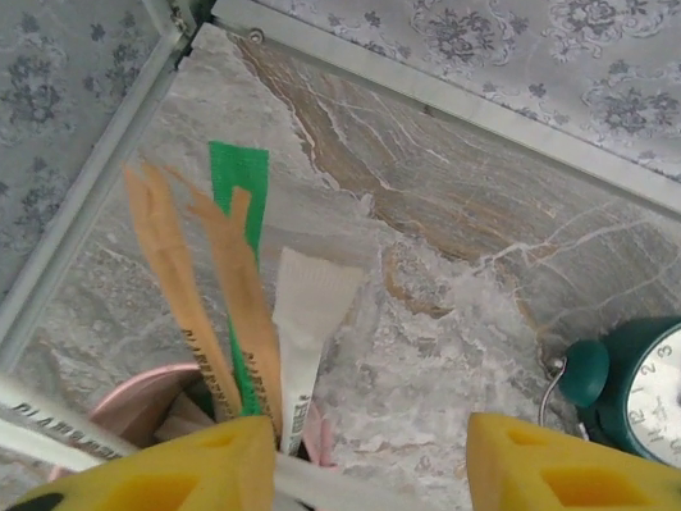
> What's the distance to the spot at (588, 366) from the camera position?
25.7 centimetres.
> Of the spot at (574, 466) and the white wrapped straw at pixel (368, 489), which sits deeper in the scene?
The white wrapped straw at pixel (368, 489).
> What distance is the spot at (184, 274) from the camera at?
12.2 centimetres.
> does the spot at (672, 384) exceed 40 centimetres in distance from the camera
Answer yes or no.
No.
